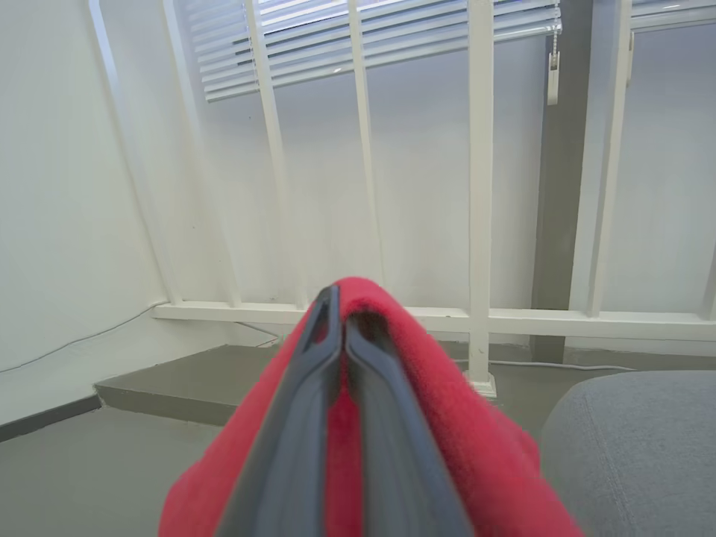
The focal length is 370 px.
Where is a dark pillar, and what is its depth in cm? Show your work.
Position in the image: (559, 223)
Edge pixels: (541, 152), (583, 155)
Size in pixels = sqrt((583 - 541)^2 + (155 - 152)^2) = 42 px
Physical size: about 8.3 cm
Depth = focal length * physical size / size in pixels = 370 * 8.3 / 42 = 73.1 cm
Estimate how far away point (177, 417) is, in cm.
94.4
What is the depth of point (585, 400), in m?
0.41
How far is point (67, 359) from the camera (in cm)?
96.7
